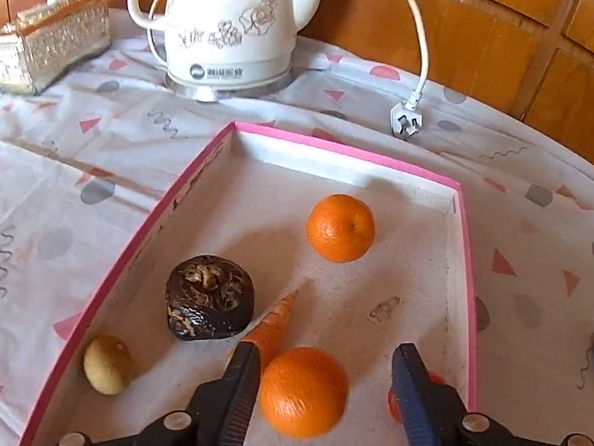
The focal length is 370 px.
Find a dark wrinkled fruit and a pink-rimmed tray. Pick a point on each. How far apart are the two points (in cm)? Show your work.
Dark wrinkled fruit: at (210, 298), depth ≈ 16.8 cm
Pink-rimmed tray: at (467, 270), depth ≈ 20.6 cm
Gap in the image plane ≈ 14.0 cm
Depth gap = 20.6 - 16.8 = 3.8 cm
Total distance = √(gap in the image plane² + depth gap²) = √(14.0² + 3.8²) = 14.5 cm
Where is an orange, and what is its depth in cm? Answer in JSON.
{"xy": [304, 392], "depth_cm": 13.7}
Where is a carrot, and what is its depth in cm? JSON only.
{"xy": [273, 326], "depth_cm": 17.5}
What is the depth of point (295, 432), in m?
0.138
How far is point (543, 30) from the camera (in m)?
0.315
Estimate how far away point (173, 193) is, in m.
0.208
